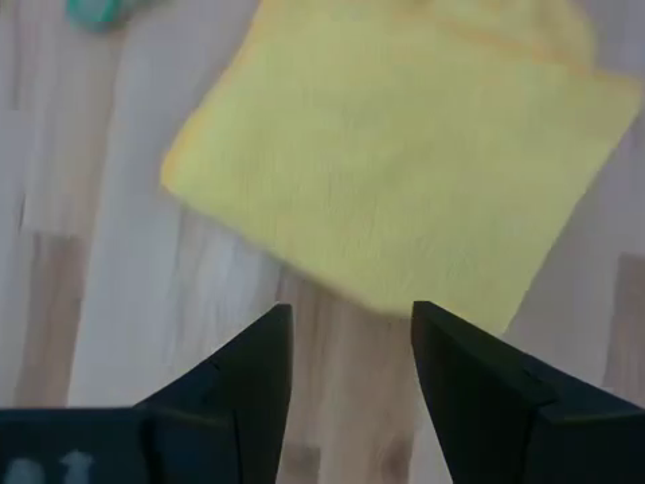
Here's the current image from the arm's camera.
Question: Estimate how far the towel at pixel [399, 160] sits to the left or right of the gripper tips. Roughly is fine.
Answer: Best guess: 30 mm to the right.

Question: How far forward of the tool tip is the towel, along the tool axis? Roughly is fine.
Answer: Still 103 mm.

